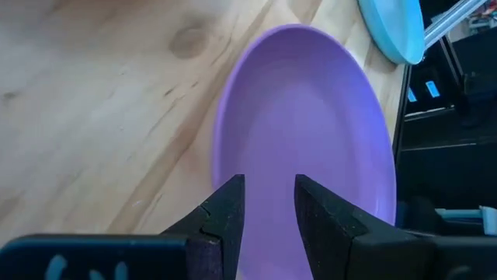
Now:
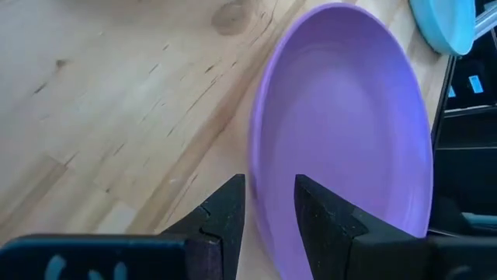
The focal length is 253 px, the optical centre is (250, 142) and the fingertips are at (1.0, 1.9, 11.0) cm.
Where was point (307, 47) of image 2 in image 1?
[266, 65]
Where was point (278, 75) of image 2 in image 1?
[238, 93]
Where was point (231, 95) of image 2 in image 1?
[192, 115]
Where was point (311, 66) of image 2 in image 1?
[271, 83]
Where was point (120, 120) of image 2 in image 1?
[77, 148]
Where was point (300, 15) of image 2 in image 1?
[258, 36]
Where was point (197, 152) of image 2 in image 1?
[160, 174]
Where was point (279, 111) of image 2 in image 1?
[241, 128]
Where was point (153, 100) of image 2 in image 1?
[111, 126]
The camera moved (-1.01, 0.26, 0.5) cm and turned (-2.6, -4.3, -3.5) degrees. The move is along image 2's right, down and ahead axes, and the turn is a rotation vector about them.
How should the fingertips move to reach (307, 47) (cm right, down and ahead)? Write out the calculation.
Same point in image 1: (266, 65)
Lens distortion: small, but the parallax is too slight for a reliable depth
Estimated depth ≈ 15.7 cm
Right of the camera = (x - centre x) × depth / focal length = (307 - 250) × 15.7 / 253 = 3.5 cm
Down from the camera = (y - centre y) × depth / focal length = (47 - 142) × 15.7 / 253 = -5.9 cm
From the fingertips = (right, down, depth) - fingertips = (3.5, -5.9, 15.7) - (1.0, 1.9, 11.0) = (2.5, -7.8, 4.7) cm
Between the fingers? no
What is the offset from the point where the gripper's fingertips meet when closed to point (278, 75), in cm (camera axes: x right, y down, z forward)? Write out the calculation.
Same point in image 1: (238, 93)
Lens distortion: small
Without the rotation = (238, 93) rotated by (2.6, 4.3, 3.5) degrees = (260, 81)
Shift in x = 260 - 278 = -18 px
Pixels from centre = 260 - 250 = 10 px
Depth = (focal length × move right - pixels from centre × move ahead) / shift = (253 × (-1.01) - 10 × 0.5) / (-18) = (-255.53 - 5) / (-18) = -260.53 / (-18) = 14.5 cm
Right of the camera = (x - centre x) × depth / focal length = (278 - 250) × 14.5 / 253 = 1.6 cm
Down from the camera = (y - centre y) × depth / focal length = (75 - 142) × 14.5 / 253 = -3.8 cm
From the fingertips = (right, down, depth) - fingertips = (1.6, -3.8, 14.5) - (1.0, 1.9, 11.0) = (0.6, -5.7, 3.5) cm
Between the fingers? no
